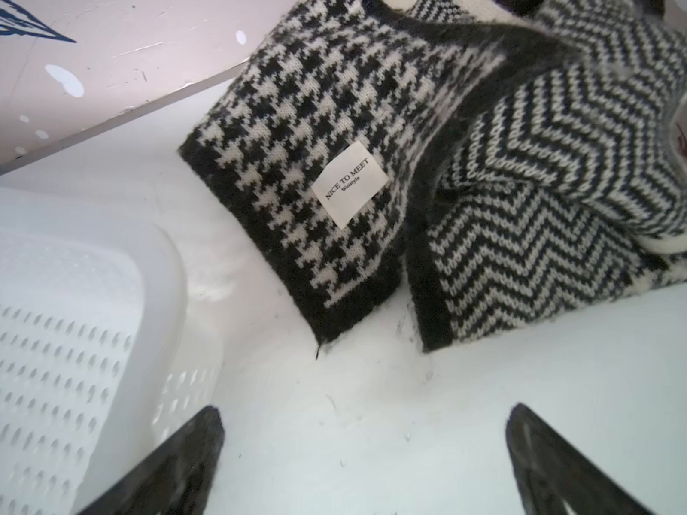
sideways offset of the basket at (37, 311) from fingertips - 23 cm left
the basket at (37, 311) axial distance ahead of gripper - 10 cm
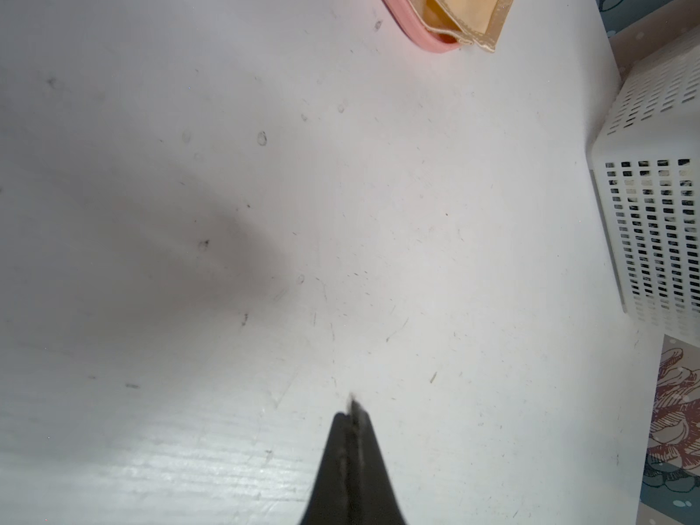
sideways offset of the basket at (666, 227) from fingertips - 33 cm right
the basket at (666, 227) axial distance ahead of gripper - 22 cm
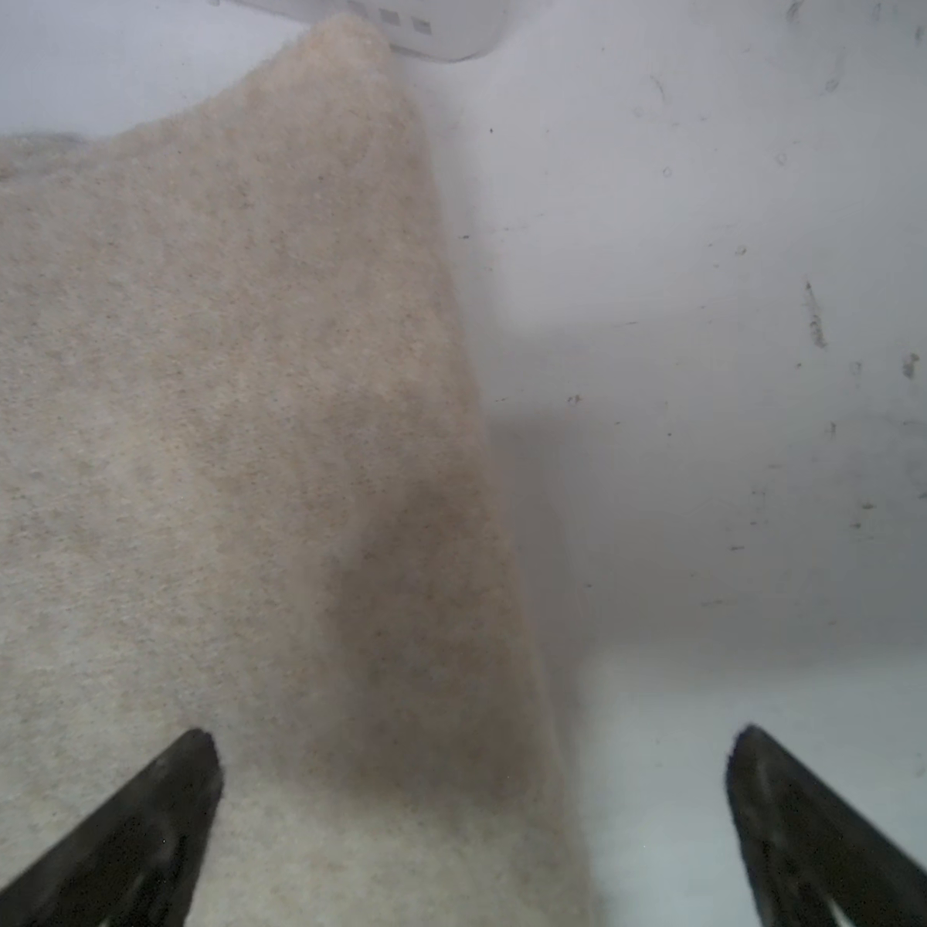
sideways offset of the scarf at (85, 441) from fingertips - 10 cm left
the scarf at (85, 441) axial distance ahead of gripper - 7 cm
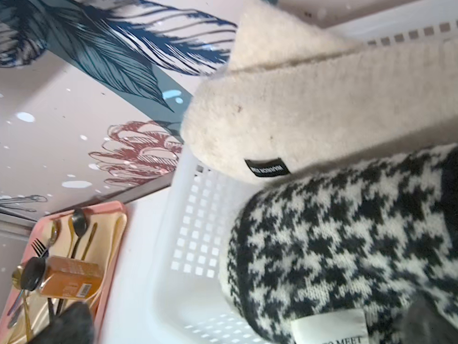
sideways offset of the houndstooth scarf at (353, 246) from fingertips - 7 cm right
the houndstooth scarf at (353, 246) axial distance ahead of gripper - 8 cm
